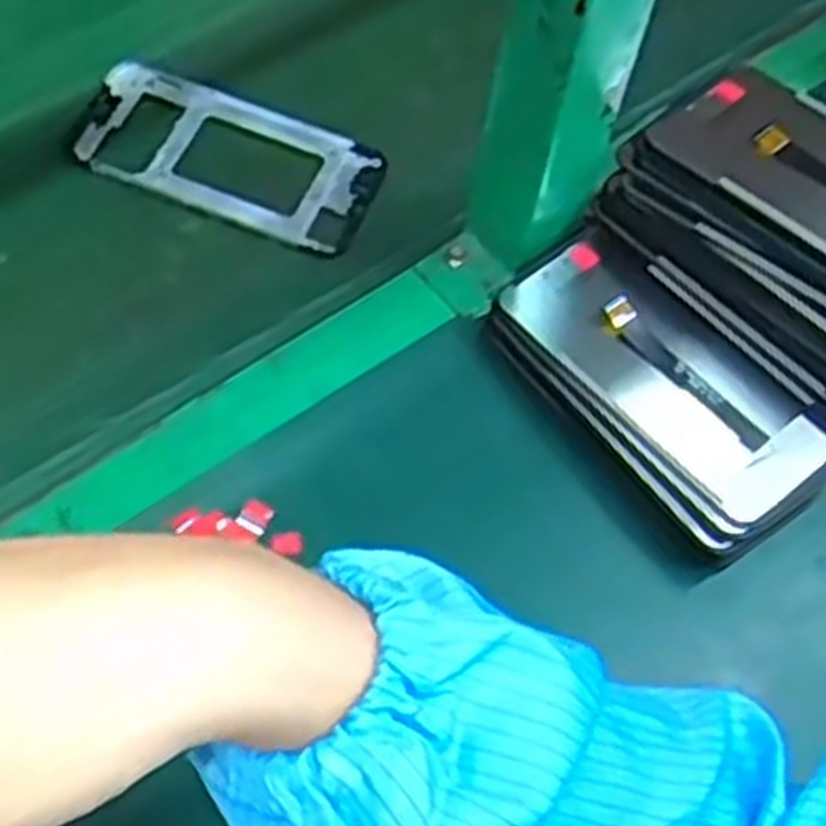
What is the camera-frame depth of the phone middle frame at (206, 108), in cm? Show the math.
Edges: (89, 106), (368, 211)
Real size parallel to the image plane ≈ 15.4 cm
Size in the image = sqrt((368 - 89)^2 + (211 - 106)^2) = 298 px
Focal length ≈ 1150 px
Distance = focal length * real size / size in the image = 1150 * 15.4 / 298 = 59.4 cm
